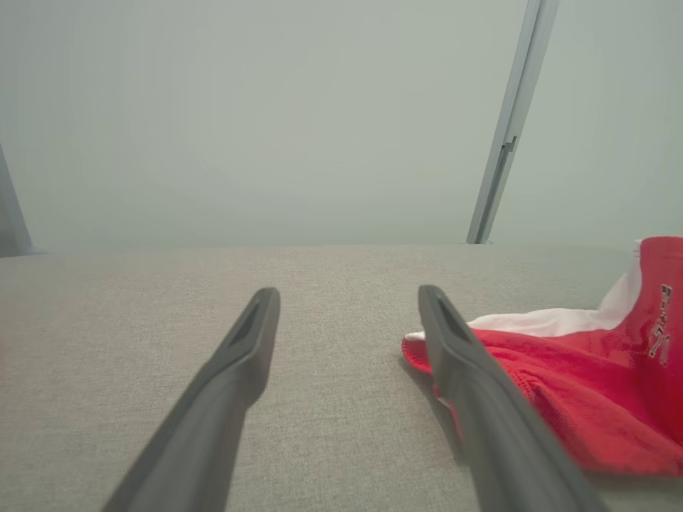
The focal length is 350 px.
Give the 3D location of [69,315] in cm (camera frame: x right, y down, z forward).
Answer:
(-23.5, 5.1, 30.2)

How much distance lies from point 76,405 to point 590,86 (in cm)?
102.7

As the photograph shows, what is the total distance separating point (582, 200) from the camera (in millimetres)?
901

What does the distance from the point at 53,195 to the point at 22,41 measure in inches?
9.82

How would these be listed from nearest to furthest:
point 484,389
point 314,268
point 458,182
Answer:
1. point 484,389
2. point 314,268
3. point 458,182

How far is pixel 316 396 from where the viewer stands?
241 mm

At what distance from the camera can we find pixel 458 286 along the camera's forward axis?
1.301 feet

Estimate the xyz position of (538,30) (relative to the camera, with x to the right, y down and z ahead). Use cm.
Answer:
(39.5, -45.4, 69.5)

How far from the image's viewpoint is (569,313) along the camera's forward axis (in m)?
0.315

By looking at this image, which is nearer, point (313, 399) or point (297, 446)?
point (297, 446)

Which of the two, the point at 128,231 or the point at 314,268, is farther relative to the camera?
the point at 128,231

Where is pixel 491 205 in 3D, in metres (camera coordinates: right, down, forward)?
(0.369, -0.125, 0.855)

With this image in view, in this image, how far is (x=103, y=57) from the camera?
0.576 metres

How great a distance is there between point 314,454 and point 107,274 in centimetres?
30.7

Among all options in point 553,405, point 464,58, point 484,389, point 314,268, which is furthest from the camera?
point 464,58

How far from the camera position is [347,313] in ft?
1.077

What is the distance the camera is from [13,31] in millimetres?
535

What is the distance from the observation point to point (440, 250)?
499 mm

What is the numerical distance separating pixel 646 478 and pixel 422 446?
5.72 inches

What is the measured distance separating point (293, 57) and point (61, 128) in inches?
16.34

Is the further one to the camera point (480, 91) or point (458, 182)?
point (458, 182)

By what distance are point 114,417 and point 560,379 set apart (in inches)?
10.91

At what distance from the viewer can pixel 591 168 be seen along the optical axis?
861mm
